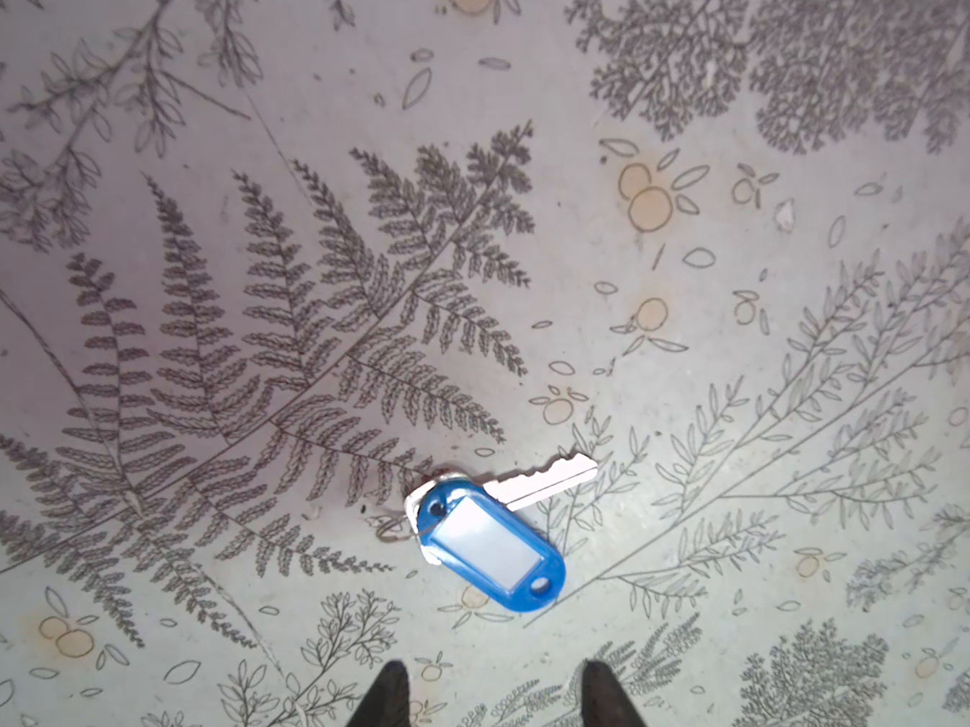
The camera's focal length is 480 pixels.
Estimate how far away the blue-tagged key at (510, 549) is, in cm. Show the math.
Physical size ≈ 3.8 cm
Edges: (499, 479), (521, 611)
Size in pixels = √((521 − 499)² + (611 − 479)²) = 134 px
Distance = focal length × physical size / size in pixels = 480 × 3.8 / 134 = 13.6 cm
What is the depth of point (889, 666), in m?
0.174
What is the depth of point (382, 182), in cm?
11.0
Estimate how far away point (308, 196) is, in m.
0.108
